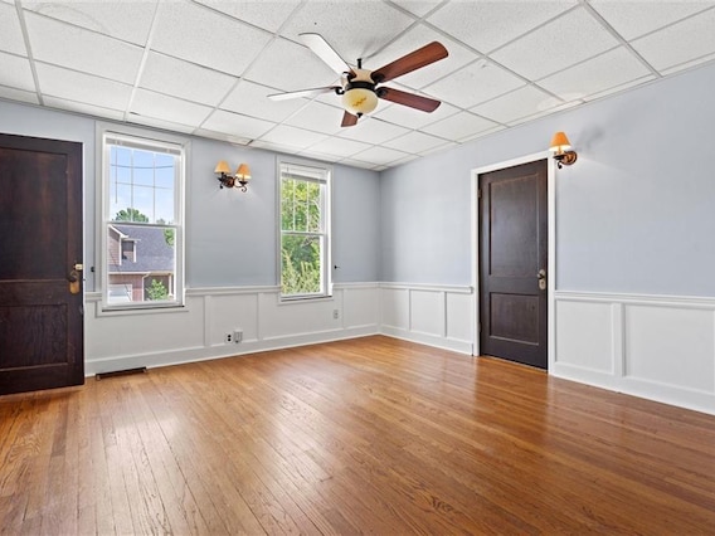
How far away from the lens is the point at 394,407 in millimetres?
3074

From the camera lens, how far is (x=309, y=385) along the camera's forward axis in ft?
11.9

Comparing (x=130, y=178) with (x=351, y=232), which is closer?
(x=130, y=178)

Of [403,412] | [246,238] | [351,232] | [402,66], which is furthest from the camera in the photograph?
[351,232]

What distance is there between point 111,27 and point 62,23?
289 mm

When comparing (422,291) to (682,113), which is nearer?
(682,113)

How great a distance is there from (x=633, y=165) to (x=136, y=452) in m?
4.41

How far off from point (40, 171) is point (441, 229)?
443 cm

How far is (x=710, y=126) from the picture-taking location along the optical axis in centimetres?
301

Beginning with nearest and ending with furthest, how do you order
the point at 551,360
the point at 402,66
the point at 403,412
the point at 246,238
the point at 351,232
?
the point at 402,66
the point at 403,412
the point at 551,360
the point at 246,238
the point at 351,232

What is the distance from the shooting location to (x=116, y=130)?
408 centimetres

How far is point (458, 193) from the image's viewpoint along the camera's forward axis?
5061 mm

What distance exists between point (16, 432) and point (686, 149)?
538cm

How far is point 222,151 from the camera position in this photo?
15.8 ft

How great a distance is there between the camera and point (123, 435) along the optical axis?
254 centimetres

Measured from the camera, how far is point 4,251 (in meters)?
3.32

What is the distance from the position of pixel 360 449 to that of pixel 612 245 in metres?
2.93

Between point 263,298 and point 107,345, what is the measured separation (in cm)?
180

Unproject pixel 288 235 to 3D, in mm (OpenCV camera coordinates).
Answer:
(-972, -453, 5432)

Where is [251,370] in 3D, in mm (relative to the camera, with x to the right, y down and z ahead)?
(-1150, 1106, 4148)

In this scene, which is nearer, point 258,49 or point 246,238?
point 258,49

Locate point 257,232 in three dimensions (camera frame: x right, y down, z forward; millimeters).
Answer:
(-1324, -473, 5076)

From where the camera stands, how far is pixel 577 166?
3.82 meters
